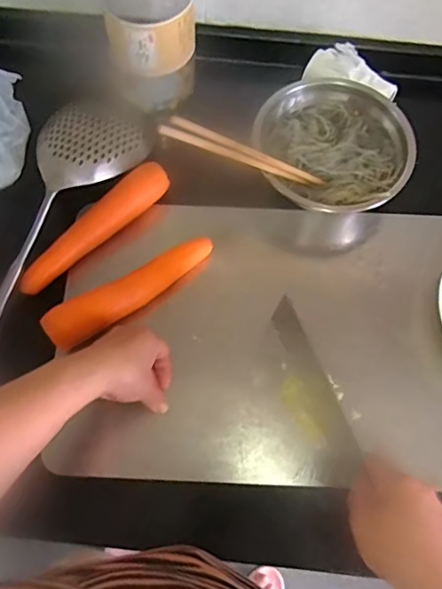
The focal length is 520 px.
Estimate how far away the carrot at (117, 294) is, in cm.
53.4
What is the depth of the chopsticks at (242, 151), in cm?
53.8
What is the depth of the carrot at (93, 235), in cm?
56.4
